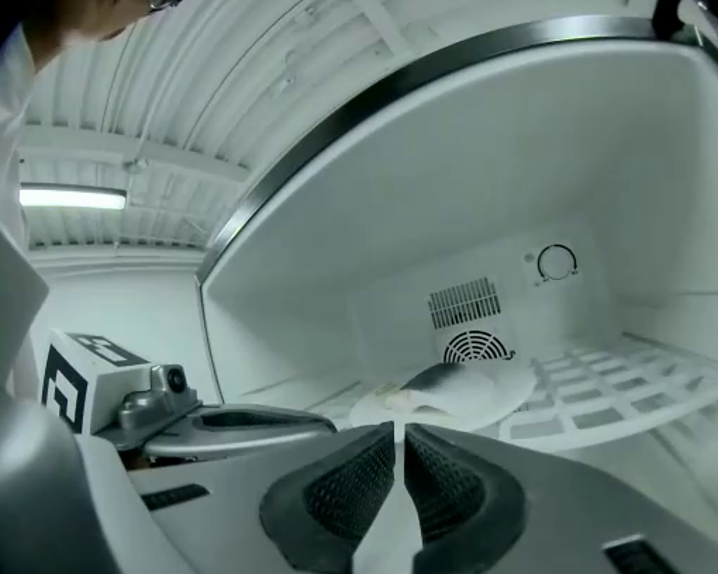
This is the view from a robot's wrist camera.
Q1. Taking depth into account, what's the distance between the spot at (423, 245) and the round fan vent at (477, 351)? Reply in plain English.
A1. The estimated distance from the round fan vent at (477, 351) to the spot at (423, 245) is 15.0 centimetres.

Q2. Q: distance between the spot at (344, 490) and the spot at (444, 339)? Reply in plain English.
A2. Taking depth into account, the spot at (344, 490) and the spot at (444, 339) are 24.1 centimetres apart.

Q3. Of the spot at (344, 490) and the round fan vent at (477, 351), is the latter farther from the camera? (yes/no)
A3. yes

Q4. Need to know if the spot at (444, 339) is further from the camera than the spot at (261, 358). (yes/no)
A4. yes

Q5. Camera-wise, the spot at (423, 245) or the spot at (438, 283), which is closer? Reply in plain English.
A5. The nearer to the camera, of the spot at (423, 245) and the spot at (438, 283), is the spot at (423, 245).

